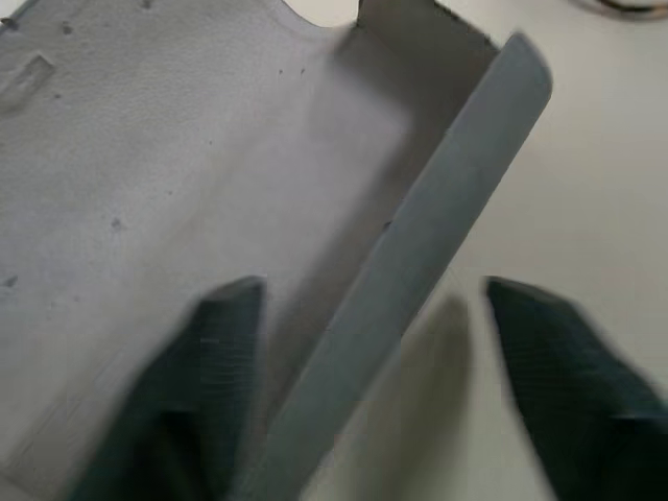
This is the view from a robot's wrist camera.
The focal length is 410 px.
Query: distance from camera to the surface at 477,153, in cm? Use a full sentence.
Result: The surface at 477,153 is at a depth of 9.1 centimeters.
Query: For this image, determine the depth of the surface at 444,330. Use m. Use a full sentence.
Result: The distance from the camera to the surface at 444,330 is 0.105 meters.
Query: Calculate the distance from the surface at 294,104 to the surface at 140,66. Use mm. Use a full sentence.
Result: The estimated distance from the surface at 140,66 to the surface at 294,104 is 42 millimeters.
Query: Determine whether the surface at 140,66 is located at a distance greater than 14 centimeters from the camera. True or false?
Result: False.
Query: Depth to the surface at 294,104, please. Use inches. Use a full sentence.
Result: In camera coordinates, the surface at 294,104 has a depth of 4.7 inches.
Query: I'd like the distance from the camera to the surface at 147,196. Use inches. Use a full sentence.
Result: The distance between the lens and the surface at 147,196 is 4.4 inches.
